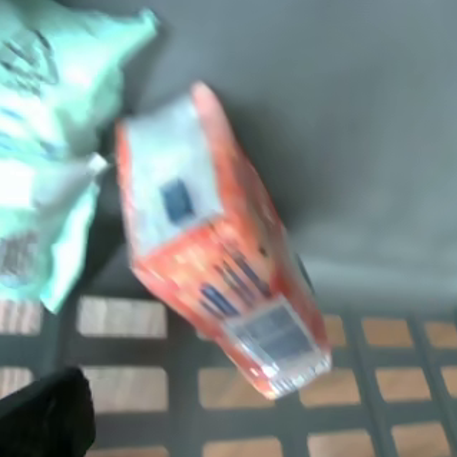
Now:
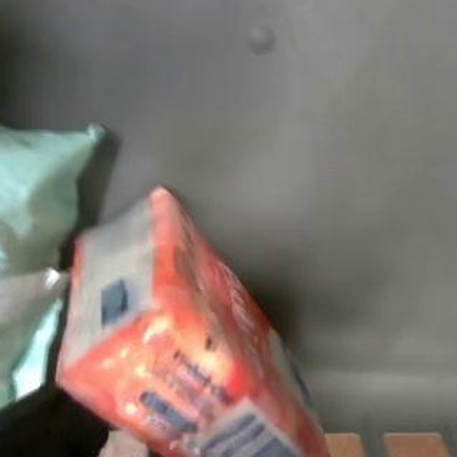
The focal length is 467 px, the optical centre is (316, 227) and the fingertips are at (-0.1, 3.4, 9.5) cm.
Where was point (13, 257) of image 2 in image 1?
[70, 143]
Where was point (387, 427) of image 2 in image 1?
[364, 313]
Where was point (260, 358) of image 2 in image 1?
[285, 253]
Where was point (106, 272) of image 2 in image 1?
[160, 170]
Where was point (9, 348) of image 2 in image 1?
[50, 225]
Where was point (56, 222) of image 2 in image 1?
[105, 111]
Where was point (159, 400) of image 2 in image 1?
[215, 291]
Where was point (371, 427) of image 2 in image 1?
[351, 311]
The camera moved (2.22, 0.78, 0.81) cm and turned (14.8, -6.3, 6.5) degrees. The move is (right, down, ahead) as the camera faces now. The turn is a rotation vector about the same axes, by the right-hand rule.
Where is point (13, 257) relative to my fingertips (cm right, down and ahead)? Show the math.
Same point in image 1: (70, 143)
Lens distortion: small
Without the rotation = (70, 143) rotated by (-14.8, 6.3, -6.5) degrees = (133, 290)
Disparity in x = 133 - 13 = 120 px
Pixels from centre = 133 - 316 = -183 px
Depth = (focal length · move right - pixels from centre · move ahead) / disparity = (467 · 2.22 - (-183) · 0.81) / 120 = (1036.74 - (-148.23)) / 120 = 1184.97 / 120 = 9.9 cm
Right of the camera = (x - centre x) · depth / focal length = (13 - 316) · 9.9 / 467 = -6.4 cm
Down from the camera = (y - centre y) · depth / focal length = (257 - 227) · 9.9 / 467 = 0.6 cm
Offset = (right, down, depth) - fingertips = (-6.4, 0.6, 9.9) - (-0.1, 3.4, 9.5) = (-6.3, -2.8, 0.4) cm
Between the fingers? no
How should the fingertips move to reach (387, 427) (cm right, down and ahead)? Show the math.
Same point in image 1: (364, 313)
Lens distortion: small
Without the rotation = (364, 313) rotated by (-14.8, 6.3, -6.5) degrees = (441, 440)
Disparity in x = 441 - 387 = 54 px
Pixels from centre = 441 - 316 = 125 px
Depth = (focal length · move right - pixels from centre · move ahead) / disparity = (467 · 2.22 - 125 · 0.81) / 54 = (1036.74 - 101.25) / 54 = 935.49 / 54 = 17.3 cm
Right of the camera = (x - centre x) · depth / focal length = (387 - 316) · 17.3 / 467 = 2.6 cm
Down from the camera = (y - centre y) · depth / focal length = (427 - 227) · 17.3 / 467 = 7.4 cm
Offset = (right, down, depth) - fingertips = (2.6, 7.4, 17.3) - (-0.1, 3.4, 9.5) = (2.7, 4.0, 7.8) cm
Between the fingers? no
